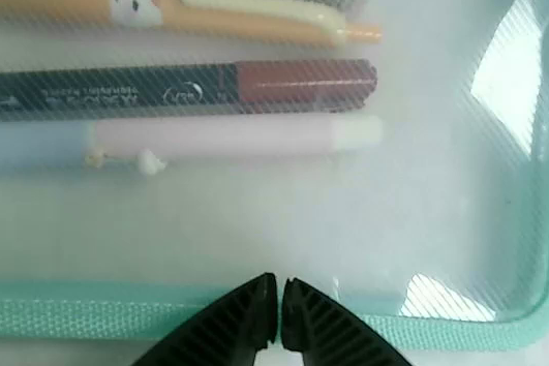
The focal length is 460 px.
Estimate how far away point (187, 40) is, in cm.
15.5
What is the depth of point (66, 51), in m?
0.147
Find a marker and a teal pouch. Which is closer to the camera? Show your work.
Marker: at (152, 144), depth ≈ 15.0 cm
Teal pouch: at (441, 232), depth ≈ 17.0 cm
Compare the depths: 15.0 < 17.0
Closer: marker
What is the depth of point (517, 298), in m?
0.173
